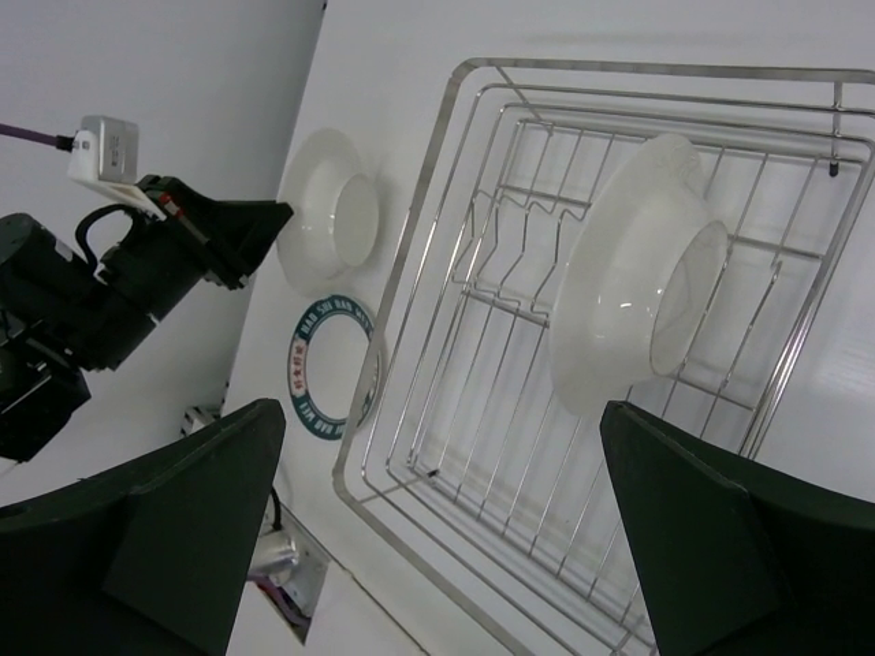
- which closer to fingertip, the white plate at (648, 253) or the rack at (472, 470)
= white plate
